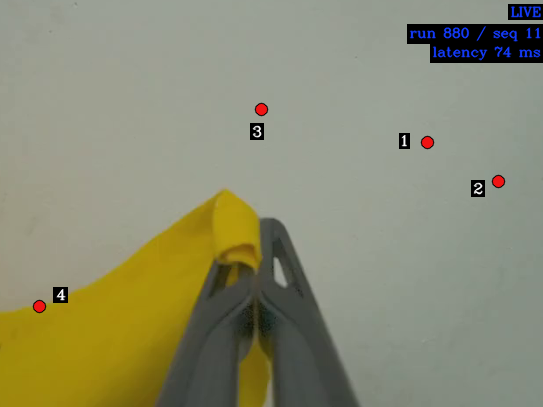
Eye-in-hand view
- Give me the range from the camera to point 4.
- 193 mm
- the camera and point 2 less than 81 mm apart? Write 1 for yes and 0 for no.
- 0
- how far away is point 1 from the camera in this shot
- 194 mm
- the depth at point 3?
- 183 mm
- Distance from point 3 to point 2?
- 114 mm
